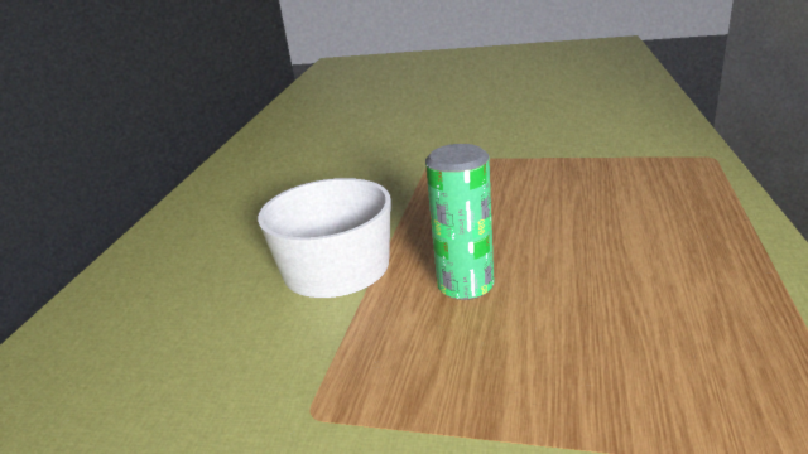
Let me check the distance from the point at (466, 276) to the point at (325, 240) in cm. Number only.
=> 12.9
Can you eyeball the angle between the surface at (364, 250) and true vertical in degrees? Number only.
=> 8
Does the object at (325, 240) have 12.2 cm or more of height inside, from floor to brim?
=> No.
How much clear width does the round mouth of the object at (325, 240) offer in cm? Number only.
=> 12.0
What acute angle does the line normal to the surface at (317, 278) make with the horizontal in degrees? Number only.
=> 8
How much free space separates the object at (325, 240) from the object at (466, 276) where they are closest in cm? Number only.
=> 4.9
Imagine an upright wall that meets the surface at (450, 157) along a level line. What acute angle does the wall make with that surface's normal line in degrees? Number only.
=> 0
